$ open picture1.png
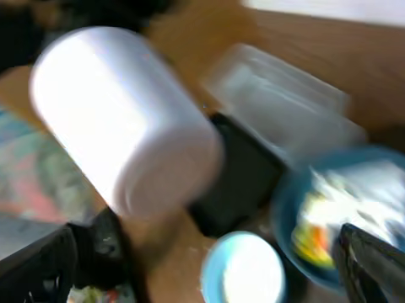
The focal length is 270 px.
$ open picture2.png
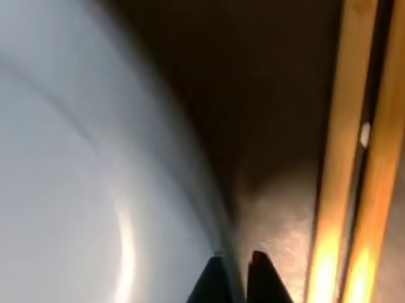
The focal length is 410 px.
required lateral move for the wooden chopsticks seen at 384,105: Right
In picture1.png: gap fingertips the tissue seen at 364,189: 14 in
